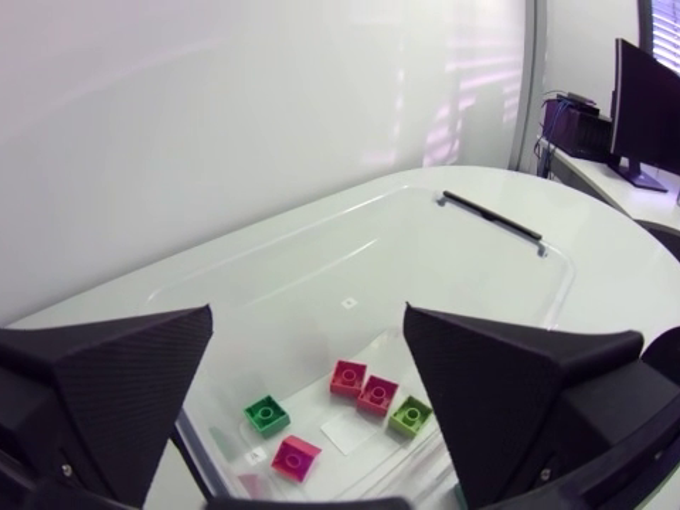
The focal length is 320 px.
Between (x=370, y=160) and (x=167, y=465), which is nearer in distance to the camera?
(x=167, y=465)

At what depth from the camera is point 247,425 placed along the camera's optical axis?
28.0cm

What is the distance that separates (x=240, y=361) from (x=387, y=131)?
2.162 ft

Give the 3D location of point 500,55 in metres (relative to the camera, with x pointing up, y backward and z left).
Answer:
(0.761, -0.976, -0.663)

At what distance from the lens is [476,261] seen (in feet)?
0.944

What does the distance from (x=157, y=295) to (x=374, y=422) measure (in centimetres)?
23.5

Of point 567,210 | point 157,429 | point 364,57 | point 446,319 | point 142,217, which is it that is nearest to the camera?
point 157,429

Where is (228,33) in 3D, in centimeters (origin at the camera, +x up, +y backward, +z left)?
(34.6, -39.3, 16.7)

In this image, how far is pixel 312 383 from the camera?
327mm

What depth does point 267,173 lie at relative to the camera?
0.575 metres

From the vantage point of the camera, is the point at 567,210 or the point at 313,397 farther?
the point at 567,210

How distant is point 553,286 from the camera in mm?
219

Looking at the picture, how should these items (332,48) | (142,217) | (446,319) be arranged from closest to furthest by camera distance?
1. (446,319)
2. (142,217)
3. (332,48)

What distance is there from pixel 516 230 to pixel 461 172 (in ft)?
2.074

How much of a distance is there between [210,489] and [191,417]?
4.0cm

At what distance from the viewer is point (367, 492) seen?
0.757 ft

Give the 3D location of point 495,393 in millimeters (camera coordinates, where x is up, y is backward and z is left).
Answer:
(-32, -63, -36)

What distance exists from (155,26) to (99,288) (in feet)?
1.395

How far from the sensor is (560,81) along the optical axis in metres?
1.558

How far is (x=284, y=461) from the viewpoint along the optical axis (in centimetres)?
24.0

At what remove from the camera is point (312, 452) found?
0.784ft

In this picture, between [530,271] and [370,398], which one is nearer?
[530,271]

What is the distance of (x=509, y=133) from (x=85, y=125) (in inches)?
62.37
